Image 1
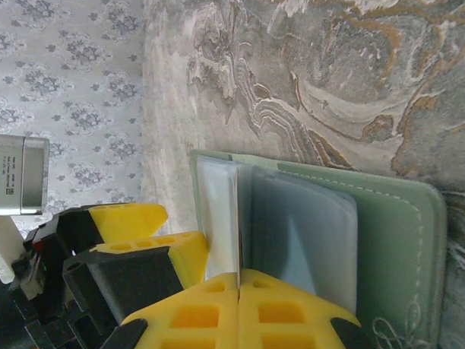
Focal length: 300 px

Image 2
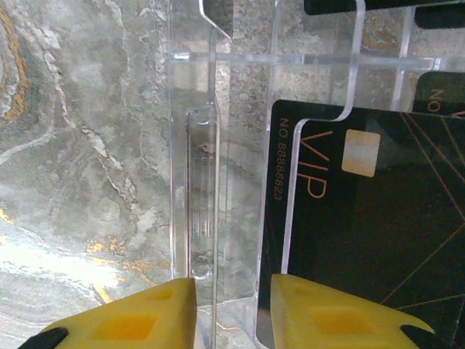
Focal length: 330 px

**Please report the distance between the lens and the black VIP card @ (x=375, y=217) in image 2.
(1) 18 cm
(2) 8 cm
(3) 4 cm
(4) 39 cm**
(2) 8 cm

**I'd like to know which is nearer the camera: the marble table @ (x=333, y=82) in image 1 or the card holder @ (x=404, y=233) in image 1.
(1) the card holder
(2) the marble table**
(1) the card holder

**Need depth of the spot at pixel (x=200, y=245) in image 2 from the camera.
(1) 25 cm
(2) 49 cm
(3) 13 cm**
(3) 13 cm

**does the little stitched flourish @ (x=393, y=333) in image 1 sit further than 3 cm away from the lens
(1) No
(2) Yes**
(2) Yes

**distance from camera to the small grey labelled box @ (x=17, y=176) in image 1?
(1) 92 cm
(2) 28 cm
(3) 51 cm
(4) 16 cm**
(4) 16 cm

